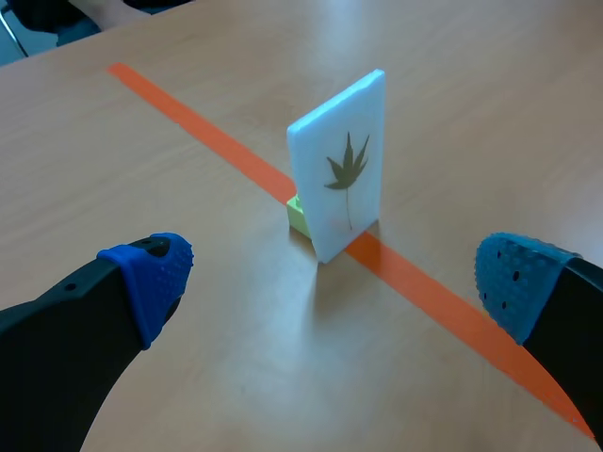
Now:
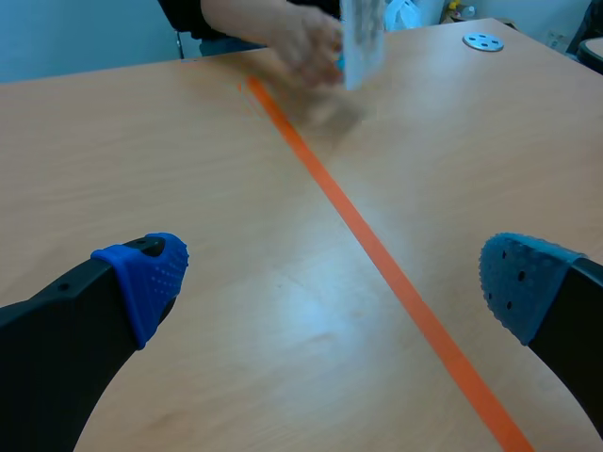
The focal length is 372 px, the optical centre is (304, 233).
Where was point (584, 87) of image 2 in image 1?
out of view
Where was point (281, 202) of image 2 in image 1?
[209, 239]
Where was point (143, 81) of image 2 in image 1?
out of view
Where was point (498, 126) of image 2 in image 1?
[474, 37]
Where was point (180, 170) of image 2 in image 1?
[24, 239]
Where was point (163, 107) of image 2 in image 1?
out of view
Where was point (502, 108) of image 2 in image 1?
[467, 15]
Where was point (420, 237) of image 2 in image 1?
[452, 222]
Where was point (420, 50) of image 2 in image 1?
out of view
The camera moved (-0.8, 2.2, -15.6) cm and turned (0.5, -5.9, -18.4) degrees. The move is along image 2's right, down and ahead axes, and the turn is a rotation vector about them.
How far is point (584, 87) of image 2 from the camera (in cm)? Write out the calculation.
Same point in image 1: out of view, so can't triangulate
Depth ≈ 57.0 cm
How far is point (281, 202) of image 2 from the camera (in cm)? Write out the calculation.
Same point in image 1: (209, 239)
Lens distortion: small
With the camera's turn undone = (209, 239) rotated by (-0.5, 5.9, 18.4) degrees = (251, 218)
Parallax in x = 251 - 281 = -30 px
Pixels from centre = 251 - 304 = -53 px
Depth = (focal length × move right - pixels from centre × move ahead) / parallax = (372 × (-0.8) - (-53) × (-15.6)) / (-30) = (-297.6 - 826.8) / (-30) = -1124.4 / (-30) = 37.5 cm
